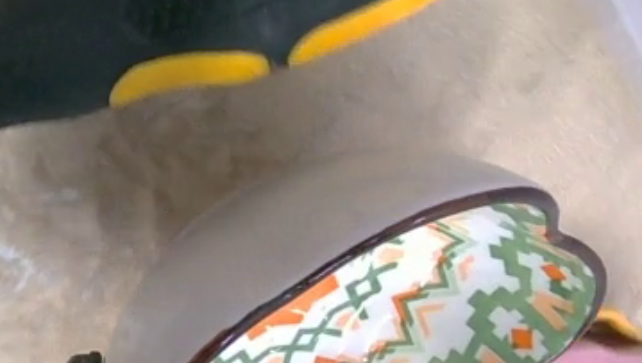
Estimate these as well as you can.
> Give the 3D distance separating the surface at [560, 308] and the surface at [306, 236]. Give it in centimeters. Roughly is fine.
7 centimeters
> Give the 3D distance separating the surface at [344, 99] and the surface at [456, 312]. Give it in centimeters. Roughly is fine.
5 centimeters
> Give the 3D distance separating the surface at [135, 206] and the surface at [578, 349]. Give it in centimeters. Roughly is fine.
16 centimeters
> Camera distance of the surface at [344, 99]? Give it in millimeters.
165 millimeters
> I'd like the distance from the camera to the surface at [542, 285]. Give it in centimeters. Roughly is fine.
16 centimeters
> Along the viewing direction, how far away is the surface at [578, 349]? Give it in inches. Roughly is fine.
10 inches
